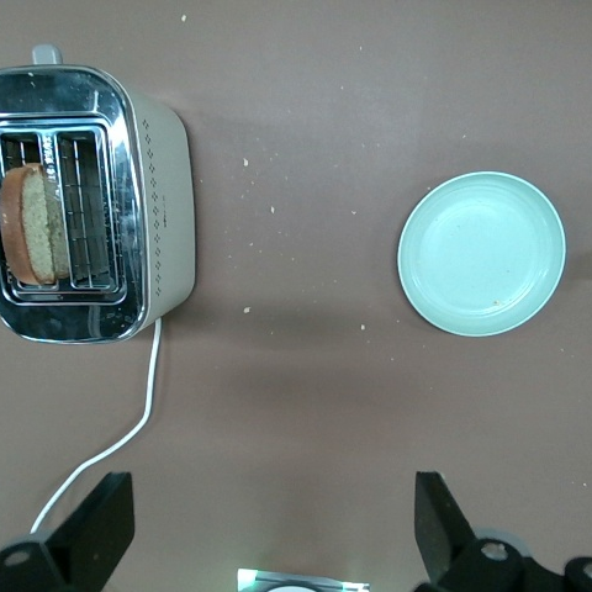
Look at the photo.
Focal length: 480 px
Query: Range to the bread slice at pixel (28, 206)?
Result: 15.5 inches.
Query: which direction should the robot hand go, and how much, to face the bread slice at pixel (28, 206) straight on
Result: Left: 8.7 inches, up: 4.7 inches.
